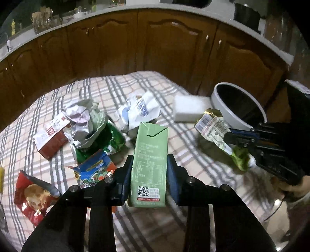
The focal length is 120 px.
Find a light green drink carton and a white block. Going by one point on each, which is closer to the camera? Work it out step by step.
Light green drink carton: at (150, 155), depth: about 11.2 cm
White block: at (189, 108), depth: about 20.8 cm
Compare the depths: 11.2 < 20.8
Answer: light green drink carton
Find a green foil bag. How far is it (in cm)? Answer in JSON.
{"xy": [108, 139], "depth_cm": 14.6}
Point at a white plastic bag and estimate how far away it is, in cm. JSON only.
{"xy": [141, 110], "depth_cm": 13.5}
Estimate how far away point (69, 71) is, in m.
1.043
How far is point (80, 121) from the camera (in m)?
0.117
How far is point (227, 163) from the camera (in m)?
0.167
